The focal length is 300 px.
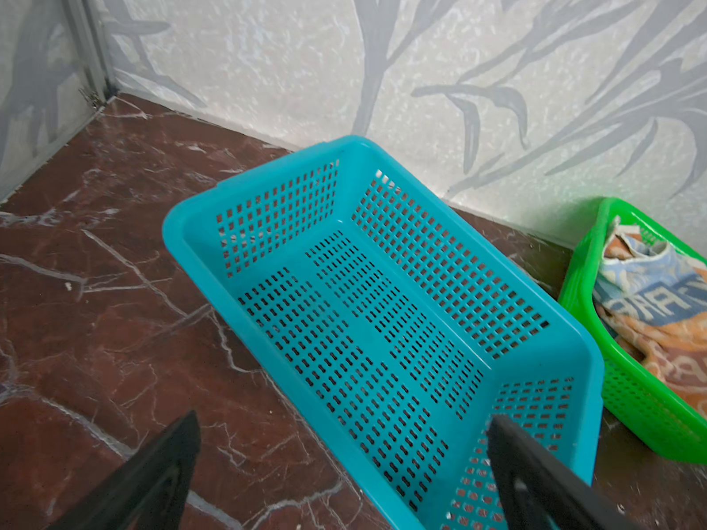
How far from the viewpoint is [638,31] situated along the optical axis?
38.3 centimetres

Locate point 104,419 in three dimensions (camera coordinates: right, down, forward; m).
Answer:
(-0.197, 0.114, 0.228)

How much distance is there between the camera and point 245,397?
271 millimetres

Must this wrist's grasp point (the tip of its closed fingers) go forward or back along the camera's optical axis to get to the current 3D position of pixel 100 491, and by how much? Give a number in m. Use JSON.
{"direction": "back", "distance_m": 0.031}

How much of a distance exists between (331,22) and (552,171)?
0.427 meters

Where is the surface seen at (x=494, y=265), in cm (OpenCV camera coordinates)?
(15.6, 0.1, 33.7)

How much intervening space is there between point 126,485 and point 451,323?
0.373 m

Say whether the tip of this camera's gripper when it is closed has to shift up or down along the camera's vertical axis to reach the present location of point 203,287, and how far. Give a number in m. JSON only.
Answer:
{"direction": "up", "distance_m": 0.036}

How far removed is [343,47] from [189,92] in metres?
0.250

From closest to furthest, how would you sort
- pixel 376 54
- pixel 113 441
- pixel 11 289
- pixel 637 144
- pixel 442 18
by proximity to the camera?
pixel 113 441 → pixel 11 289 → pixel 442 18 → pixel 376 54 → pixel 637 144

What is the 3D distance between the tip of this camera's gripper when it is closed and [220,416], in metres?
0.210

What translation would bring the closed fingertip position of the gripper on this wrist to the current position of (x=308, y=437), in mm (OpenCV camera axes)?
(-37, 97, 177)

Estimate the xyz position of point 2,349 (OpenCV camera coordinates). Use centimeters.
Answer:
(-28.2, 6.3, 22.8)

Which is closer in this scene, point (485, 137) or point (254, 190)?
point (254, 190)

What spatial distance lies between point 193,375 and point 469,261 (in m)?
0.309

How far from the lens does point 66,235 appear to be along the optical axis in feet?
0.940

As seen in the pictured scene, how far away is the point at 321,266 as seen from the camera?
376mm

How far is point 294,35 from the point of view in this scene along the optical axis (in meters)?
0.397

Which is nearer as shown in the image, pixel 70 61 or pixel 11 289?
pixel 11 289

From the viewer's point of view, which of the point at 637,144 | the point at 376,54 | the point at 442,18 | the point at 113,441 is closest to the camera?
the point at 113,441

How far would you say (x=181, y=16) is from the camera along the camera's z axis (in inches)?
15.11

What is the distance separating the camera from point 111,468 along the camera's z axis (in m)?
0.215

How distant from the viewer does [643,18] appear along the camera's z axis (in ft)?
1.222

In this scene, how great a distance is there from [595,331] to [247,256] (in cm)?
39.5

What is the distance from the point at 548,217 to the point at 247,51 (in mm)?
602

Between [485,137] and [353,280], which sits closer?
[353,280]

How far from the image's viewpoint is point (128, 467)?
0.070m
